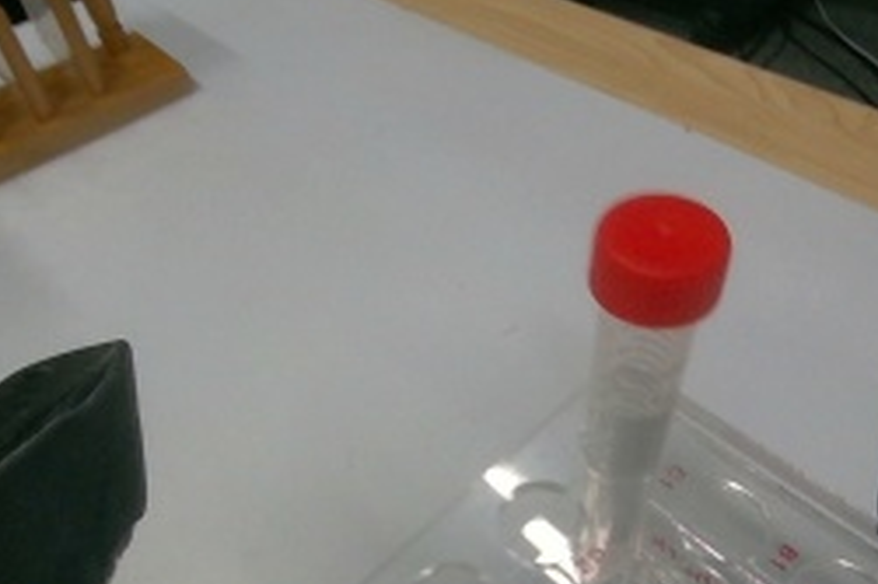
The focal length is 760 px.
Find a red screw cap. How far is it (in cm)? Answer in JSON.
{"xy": [662, 243], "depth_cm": 11.4}
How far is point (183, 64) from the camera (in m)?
0.437
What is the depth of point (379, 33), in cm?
43.6
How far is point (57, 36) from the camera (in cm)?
38.4
